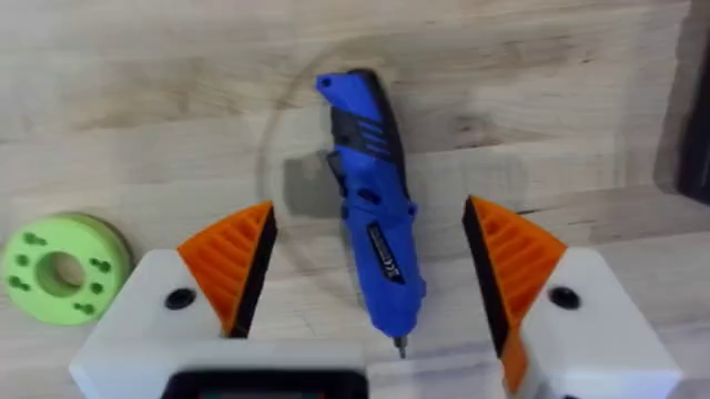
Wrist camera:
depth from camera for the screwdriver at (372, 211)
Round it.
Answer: 11 in.
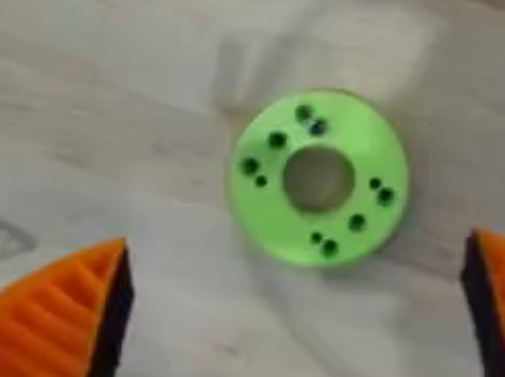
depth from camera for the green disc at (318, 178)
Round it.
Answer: 15 in.
